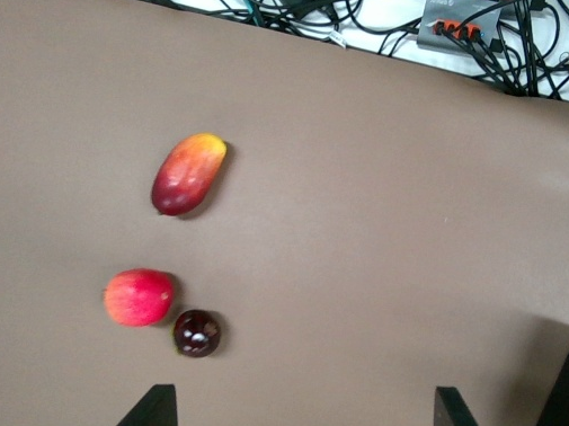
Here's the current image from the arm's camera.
Find the true width of the small dark round fruit at (195, 333). 2.3 inches.
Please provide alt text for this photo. Three pieces of fruit, real or imitation, rest on a plain brownish surface, with tangled black cables beyond its edge.
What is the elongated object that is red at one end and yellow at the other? It appears to be a mango.
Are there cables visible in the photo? Yes, there are.
